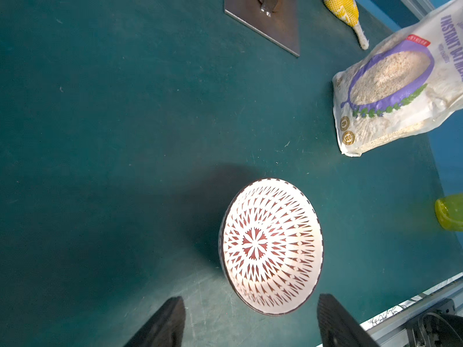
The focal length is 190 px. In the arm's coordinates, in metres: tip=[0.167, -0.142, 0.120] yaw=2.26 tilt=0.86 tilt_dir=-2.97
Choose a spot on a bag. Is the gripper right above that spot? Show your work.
Bag: at (453, 60)
Where the gripper would land: (194, 269)
Error right in the image ≈ 0.260 m
Error up in the image ≈ 0.226 m
Image right, in the arm's axes = (cos(yaw), sin(yaw)) = (cos(2.26), sin(2.26)) = (-0.636, 0.772)
Image up, in the arm's axes = (-sin(yaw), cos(yaw)) = (-0.772, -0.636)
Move = error right × image right + error up × image up = 0.260 × (-0.636, 0.772) + 0.226 × (-0.772, -0.636) = (-0.340, 0.057) m
Goal = tip + move = (0.167, -0.142) + (-0.340, 0.057) = (-0.173, -0.085) m
Length of the move = √((-0.340)² + 0.057²) = 0.345 m
Lined up (within 0.02 m)? 0.345 ≥ 0.02, so no
